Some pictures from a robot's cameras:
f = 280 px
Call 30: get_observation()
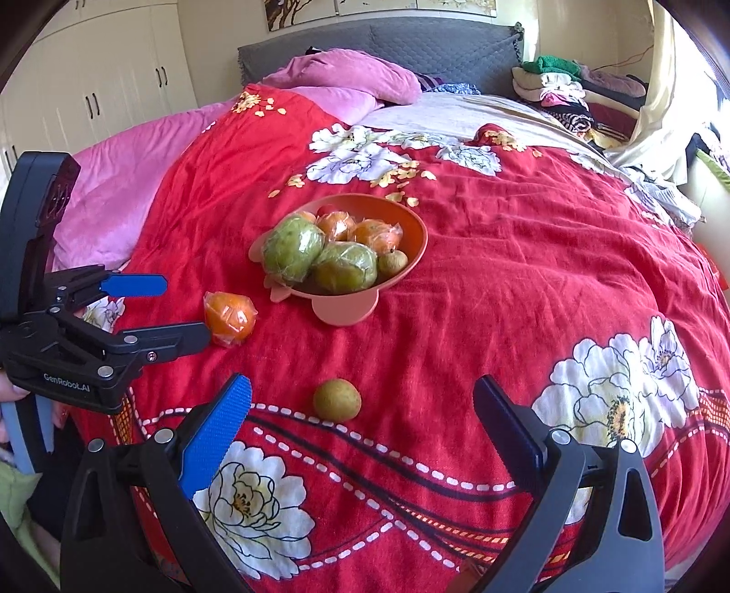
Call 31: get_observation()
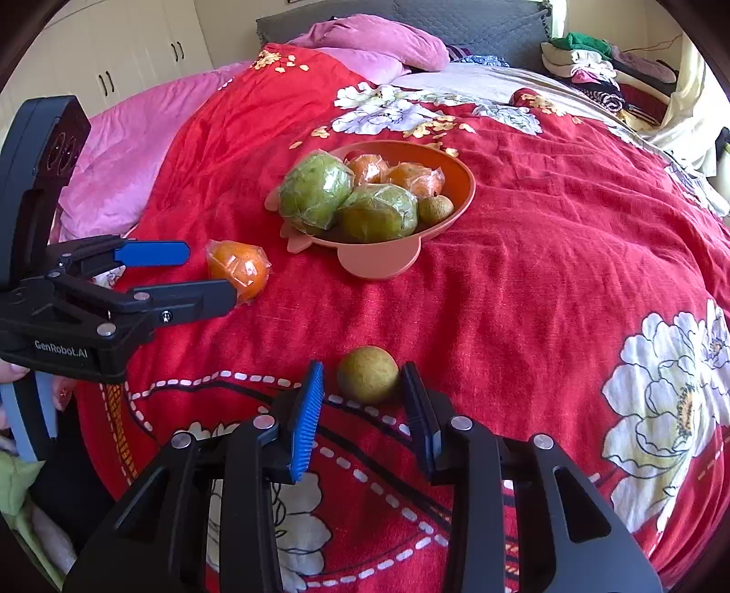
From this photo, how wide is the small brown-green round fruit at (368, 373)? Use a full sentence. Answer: A gripper closing on the small brown-green round fruit at (368, 373) needs an opening of about 2.5 centimetres.
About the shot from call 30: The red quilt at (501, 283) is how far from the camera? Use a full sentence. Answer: The distance from the camera to the red quilt at (501, 283) is 18.9 centimetres.
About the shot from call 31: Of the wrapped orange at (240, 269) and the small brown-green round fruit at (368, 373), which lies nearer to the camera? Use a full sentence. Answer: Between the wrapped orange at (240, 269) and the small brown-green round fruit at (368, 373), the one closer to the camera is the small brown-green round fruit.
